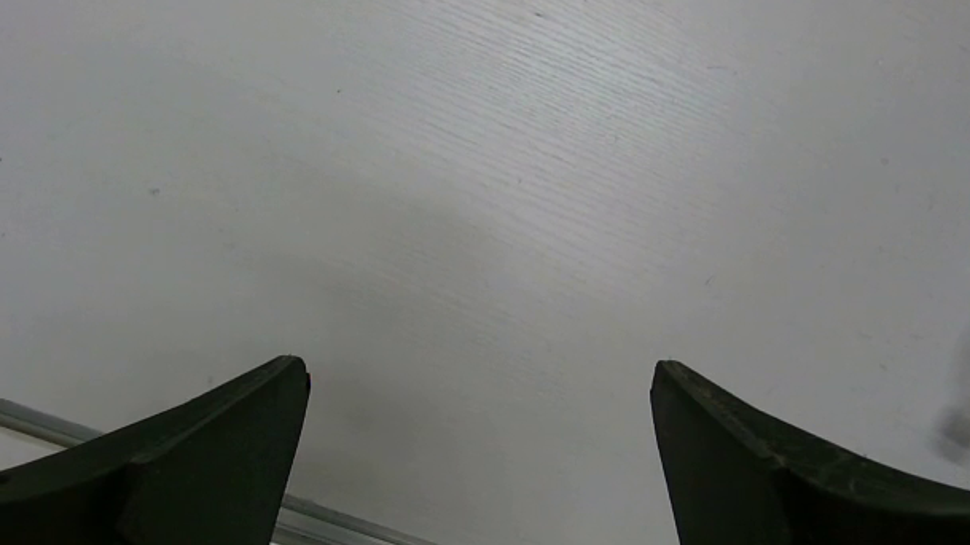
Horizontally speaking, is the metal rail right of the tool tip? no
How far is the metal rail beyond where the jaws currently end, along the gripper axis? 1.5 in
